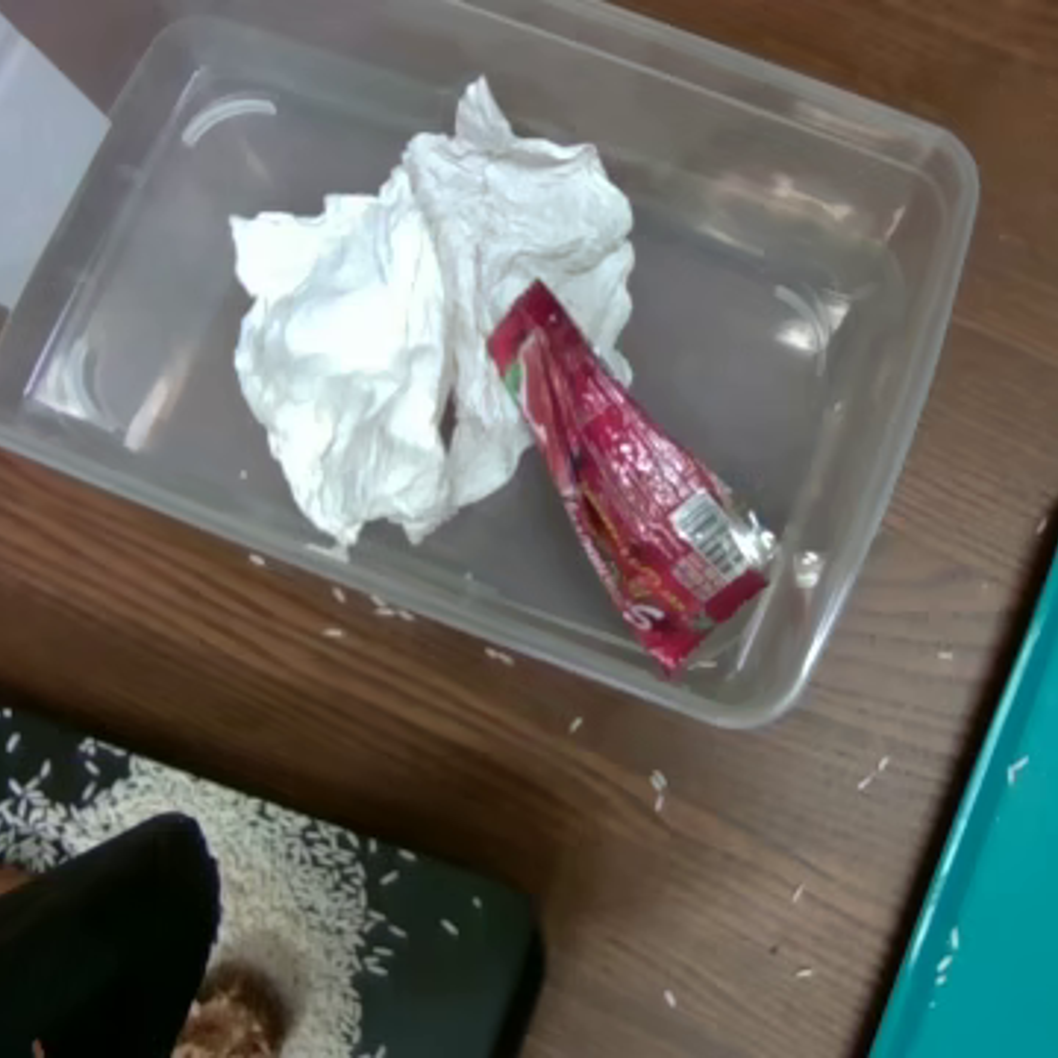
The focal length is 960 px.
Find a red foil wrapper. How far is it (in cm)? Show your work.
Pixel: (680, 548)
Edge pixels: (489, 349), (729, 615)
Span in pixels = √((729 − 489)² + (615 − 349)²) = 358 px
True span ≈ 12.8 cm
Distance from the camera = focal length × true span / span in pixels = 960 × 12.8 / 358 = 34.3 cm
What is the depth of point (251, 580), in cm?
36.2
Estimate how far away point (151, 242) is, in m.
0.380
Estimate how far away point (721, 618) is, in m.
0.337
